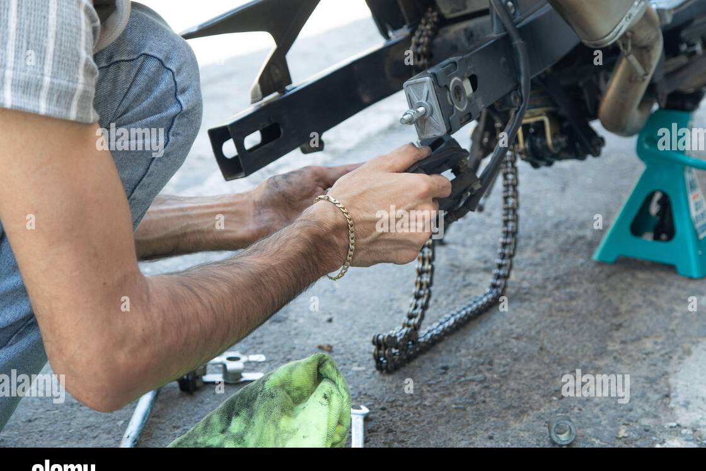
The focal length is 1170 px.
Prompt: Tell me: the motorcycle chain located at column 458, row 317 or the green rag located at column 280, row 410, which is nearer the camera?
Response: The green rag

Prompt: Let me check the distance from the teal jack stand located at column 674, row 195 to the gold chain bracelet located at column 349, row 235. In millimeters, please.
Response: 733 millimeters

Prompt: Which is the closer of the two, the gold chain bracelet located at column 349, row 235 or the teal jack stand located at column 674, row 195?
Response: The gold chain bracelet

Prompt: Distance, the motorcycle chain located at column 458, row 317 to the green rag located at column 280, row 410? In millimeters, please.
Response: 472 millimeters

